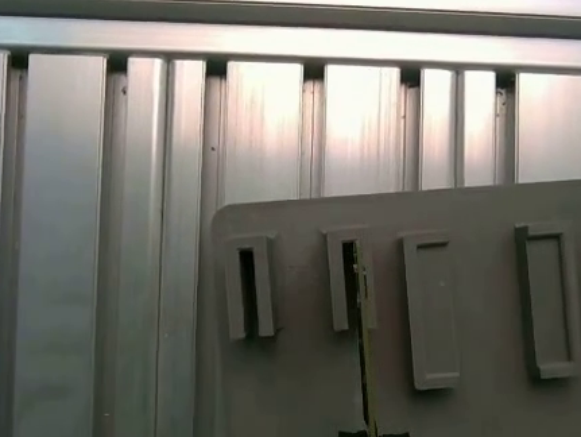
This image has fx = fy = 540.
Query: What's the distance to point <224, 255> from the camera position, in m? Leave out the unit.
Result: 0.214
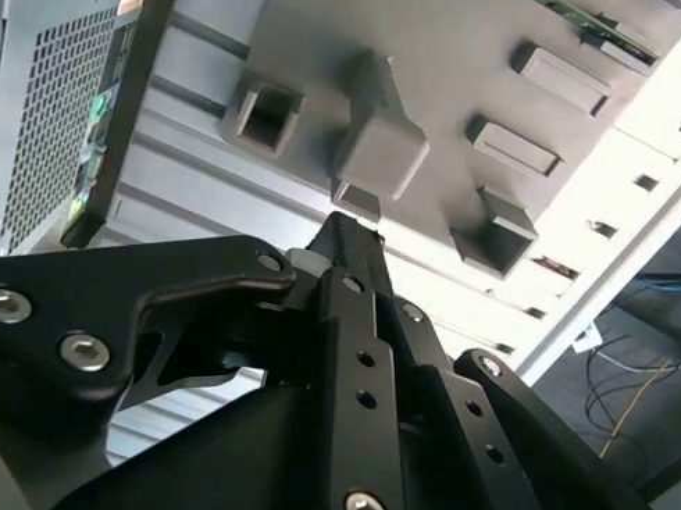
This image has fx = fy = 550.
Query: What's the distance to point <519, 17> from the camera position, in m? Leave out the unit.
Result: 0.316
